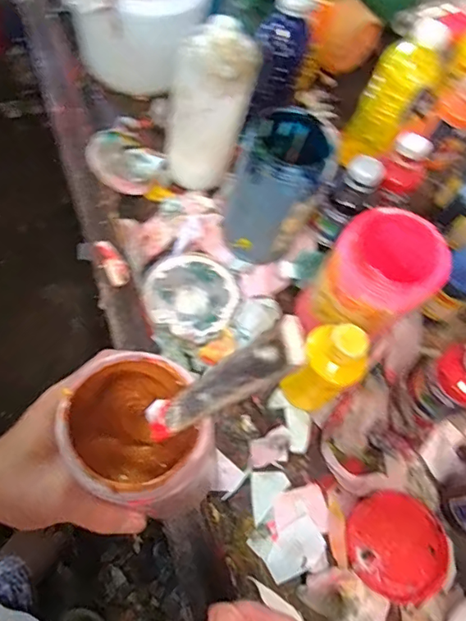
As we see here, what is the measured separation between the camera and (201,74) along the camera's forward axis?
511mm

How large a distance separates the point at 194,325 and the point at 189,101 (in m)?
0.25

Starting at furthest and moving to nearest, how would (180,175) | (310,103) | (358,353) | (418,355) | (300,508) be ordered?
(310,103)
(180,175)
(418,355)
(300,508)
(358,353)

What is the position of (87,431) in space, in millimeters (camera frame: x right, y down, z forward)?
(-98, 82, 338)

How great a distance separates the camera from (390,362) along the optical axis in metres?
0.59

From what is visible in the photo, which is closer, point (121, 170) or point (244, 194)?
point (244, 194)

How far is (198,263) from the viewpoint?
0.61 metres

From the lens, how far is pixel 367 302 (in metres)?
0.49

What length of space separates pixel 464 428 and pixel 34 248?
1.55 m

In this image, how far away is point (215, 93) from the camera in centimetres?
51.9

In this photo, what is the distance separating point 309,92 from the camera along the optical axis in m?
0.77

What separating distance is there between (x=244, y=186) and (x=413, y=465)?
1.134 ft

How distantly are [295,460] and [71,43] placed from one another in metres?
0.67

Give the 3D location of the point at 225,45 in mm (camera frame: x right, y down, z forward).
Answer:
(-8, -261, 497)

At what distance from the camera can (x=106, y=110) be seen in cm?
74.0

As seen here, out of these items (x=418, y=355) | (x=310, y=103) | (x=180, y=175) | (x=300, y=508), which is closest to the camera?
(x=300, y=508)

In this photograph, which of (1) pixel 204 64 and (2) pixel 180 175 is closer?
(1) pixel 204 64

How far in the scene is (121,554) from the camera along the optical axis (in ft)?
4.36

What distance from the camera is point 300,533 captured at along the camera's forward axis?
506 millimetres

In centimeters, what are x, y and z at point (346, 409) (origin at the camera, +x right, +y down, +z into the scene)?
(12.1, 10.7, 56.5)

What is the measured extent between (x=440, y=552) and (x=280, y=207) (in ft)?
1.22

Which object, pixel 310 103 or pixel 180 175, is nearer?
pixel 180 175

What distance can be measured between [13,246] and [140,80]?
3.977 ft
